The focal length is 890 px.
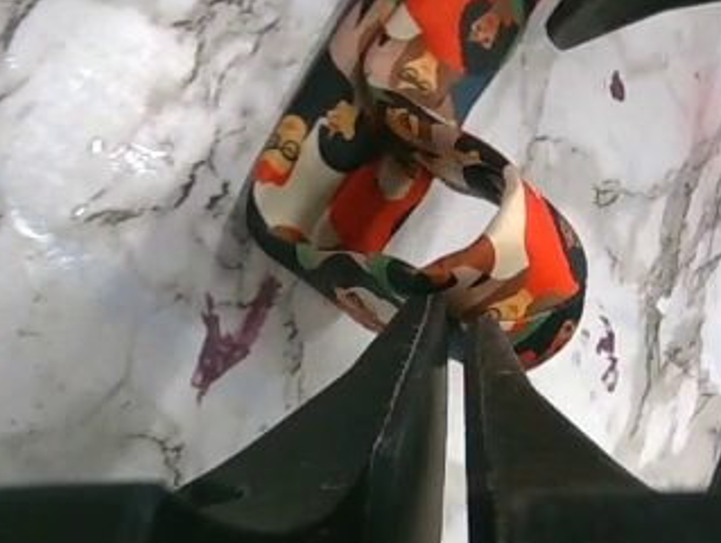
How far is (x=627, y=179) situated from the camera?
0.885 ft

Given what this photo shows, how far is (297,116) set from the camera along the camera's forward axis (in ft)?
0.610

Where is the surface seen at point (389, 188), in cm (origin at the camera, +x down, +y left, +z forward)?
(-1.8, -0.7, 19.7)

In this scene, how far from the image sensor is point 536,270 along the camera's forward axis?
150 mm

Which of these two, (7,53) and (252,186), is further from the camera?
(252,186)

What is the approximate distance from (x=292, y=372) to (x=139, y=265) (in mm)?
42

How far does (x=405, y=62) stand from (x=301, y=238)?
4.5 centimetres

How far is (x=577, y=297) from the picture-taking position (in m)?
0.163

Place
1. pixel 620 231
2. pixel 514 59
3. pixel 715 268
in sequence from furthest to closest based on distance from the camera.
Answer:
pixel 715 268, pixel 620 231, pixel 514 59

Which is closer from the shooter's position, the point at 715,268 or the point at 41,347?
the point at 41,347

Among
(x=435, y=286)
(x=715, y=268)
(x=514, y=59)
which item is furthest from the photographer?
(x=715, y=268)

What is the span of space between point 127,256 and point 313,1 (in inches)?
2.62

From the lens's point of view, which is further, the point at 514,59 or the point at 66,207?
the point at 514,59

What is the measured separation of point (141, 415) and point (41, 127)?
0.055 metres

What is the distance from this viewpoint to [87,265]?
0.165 metres

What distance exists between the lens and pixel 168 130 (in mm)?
172

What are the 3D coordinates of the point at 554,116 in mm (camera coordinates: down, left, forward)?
(-44, -55, 245)

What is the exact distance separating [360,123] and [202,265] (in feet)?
0.146

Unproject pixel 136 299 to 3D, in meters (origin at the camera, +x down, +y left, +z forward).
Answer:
(0.005, 0.041, 0.171)

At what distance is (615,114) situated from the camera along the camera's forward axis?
0.864ft

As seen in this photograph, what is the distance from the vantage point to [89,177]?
16.3 cm

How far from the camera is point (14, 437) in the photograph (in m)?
0.159

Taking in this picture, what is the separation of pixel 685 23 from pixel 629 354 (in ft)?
0.374
